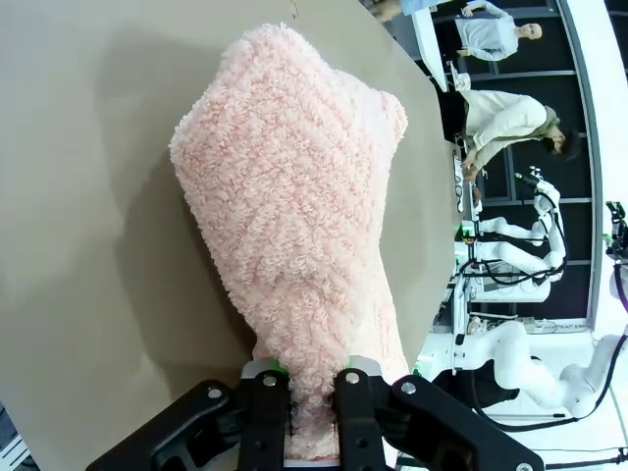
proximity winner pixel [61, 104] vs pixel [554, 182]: pixel [61, 104]
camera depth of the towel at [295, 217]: 111 millimeters
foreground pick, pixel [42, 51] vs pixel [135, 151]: pixel [42, 51]
